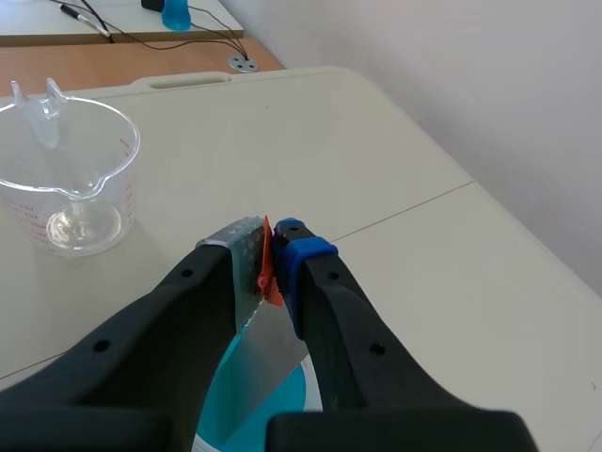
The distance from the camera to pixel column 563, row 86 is 18.9 inches.
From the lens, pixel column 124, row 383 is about 2.4 inches away.
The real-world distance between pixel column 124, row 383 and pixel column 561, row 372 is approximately 15.1 inches.
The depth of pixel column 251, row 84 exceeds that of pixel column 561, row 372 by 5.7 inches.
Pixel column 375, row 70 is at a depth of 28.2 inches.
